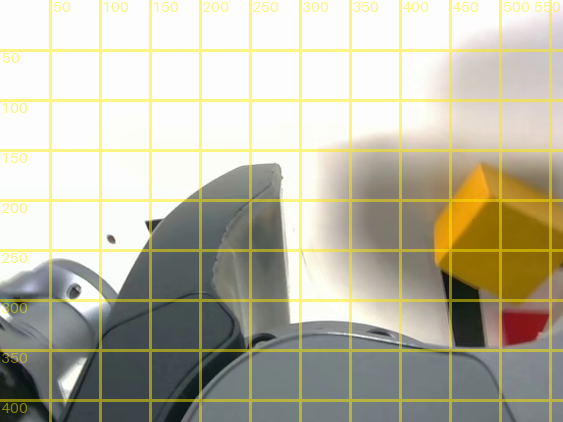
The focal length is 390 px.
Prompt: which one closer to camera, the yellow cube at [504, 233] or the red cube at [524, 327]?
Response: The yellow cube is closer to the camera.

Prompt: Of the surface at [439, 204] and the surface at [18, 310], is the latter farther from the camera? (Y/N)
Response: Y

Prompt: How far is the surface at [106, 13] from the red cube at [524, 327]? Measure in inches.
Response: About 11.6in.

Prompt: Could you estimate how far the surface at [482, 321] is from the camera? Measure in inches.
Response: Its depth is about 9.0in.

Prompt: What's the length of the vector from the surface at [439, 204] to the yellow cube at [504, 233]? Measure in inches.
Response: Roughly 1.8in in a straight line.

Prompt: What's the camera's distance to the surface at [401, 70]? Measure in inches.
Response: That's 7.2in.

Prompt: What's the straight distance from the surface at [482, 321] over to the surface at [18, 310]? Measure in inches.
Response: Just about 13.4in.

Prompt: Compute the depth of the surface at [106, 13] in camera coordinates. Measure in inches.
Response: It's 8.6in away.

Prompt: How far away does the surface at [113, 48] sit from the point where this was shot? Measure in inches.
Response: Roughly 8.9in from the viewpoint.

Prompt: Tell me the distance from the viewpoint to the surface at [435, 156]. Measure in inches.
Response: Roughly 7.7in from the viewpoint.

